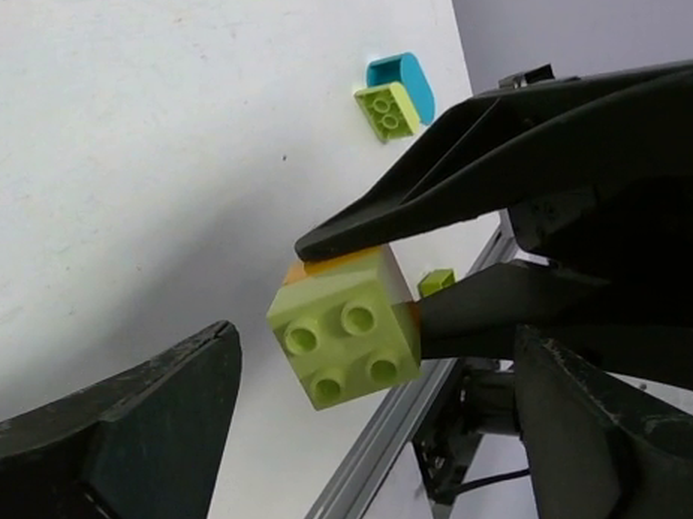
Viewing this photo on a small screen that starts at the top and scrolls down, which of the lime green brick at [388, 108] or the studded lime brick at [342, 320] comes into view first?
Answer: The lime green brick.
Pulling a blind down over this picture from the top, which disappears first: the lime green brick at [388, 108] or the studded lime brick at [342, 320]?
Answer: The lime green brick.
